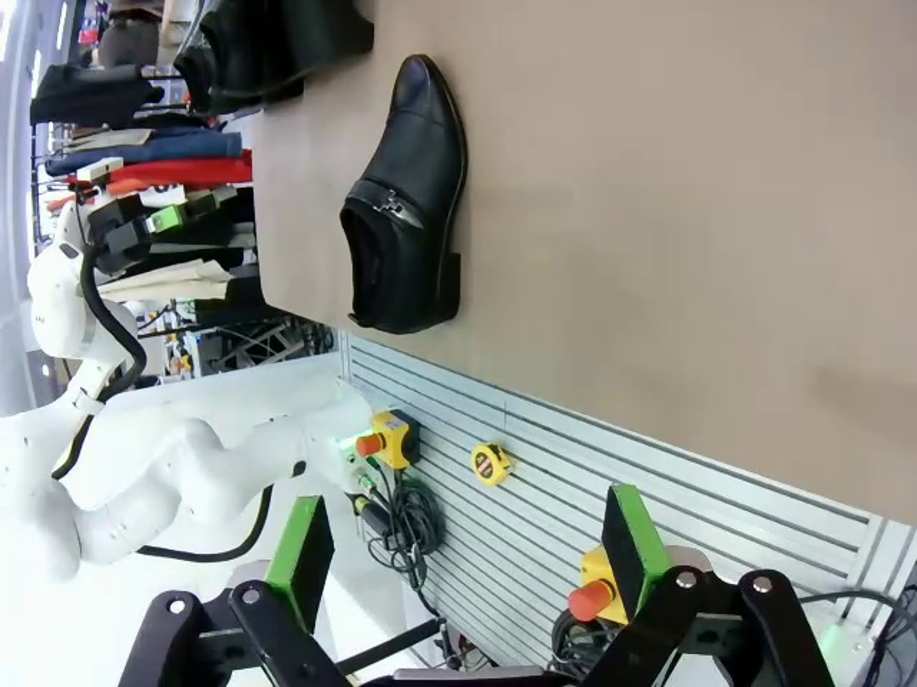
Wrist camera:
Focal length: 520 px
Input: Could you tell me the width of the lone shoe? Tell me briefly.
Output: The breadth of the lone shoe is about 10.3 cm.
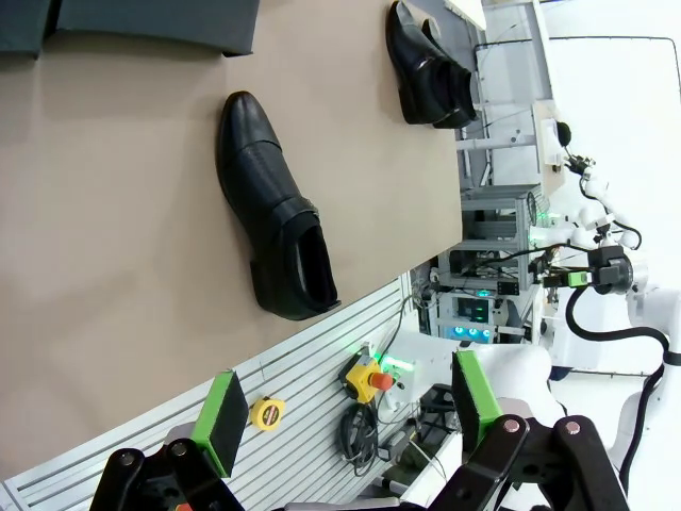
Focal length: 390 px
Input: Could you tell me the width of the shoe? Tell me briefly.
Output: The breadth of the shoe is about 7.9 cm.
